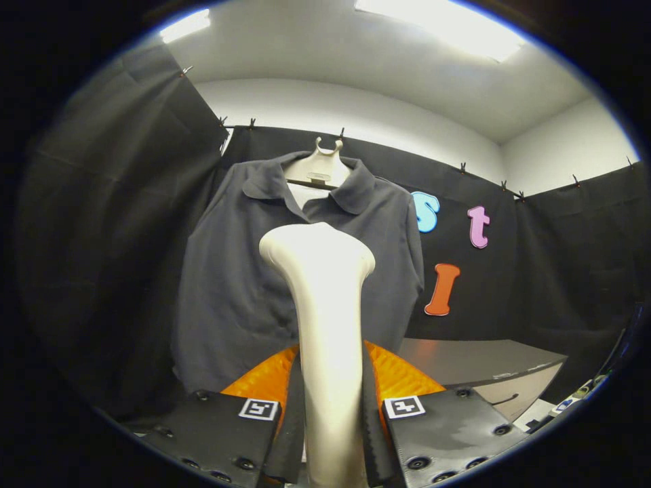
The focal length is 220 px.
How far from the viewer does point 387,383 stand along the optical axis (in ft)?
0.27

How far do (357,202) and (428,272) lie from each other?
2.786 feet

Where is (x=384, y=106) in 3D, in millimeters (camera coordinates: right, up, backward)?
(664, 1856, -2056)

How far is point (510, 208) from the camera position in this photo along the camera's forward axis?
120.4cm

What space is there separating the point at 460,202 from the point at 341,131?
3.158 ft

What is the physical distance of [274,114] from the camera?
1904mm

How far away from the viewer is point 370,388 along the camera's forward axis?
78 millimetres

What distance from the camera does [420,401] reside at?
5.8cm

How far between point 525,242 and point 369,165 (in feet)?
4.04

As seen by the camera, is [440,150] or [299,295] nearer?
[299,295]

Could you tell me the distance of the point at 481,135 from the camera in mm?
2092

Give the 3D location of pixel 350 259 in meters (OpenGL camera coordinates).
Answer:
(0.017, -0.012, -0.144)

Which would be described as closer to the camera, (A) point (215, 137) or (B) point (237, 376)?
(B) point (237, 376)

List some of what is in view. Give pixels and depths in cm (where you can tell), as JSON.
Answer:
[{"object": "dark polo shirt", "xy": [234, 285], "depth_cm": 35.6}, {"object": "pale garment steamer", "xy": [322, 298], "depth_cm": 12.1}, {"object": "grey counter", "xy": [478, 362], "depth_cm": 37.5}, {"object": "white hanger", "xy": [321, 169]}]

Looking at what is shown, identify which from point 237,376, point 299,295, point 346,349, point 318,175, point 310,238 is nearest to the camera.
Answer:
point 346,349

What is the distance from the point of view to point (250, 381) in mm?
83

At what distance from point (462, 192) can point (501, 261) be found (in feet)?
1.90

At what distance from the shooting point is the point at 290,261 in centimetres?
13.7
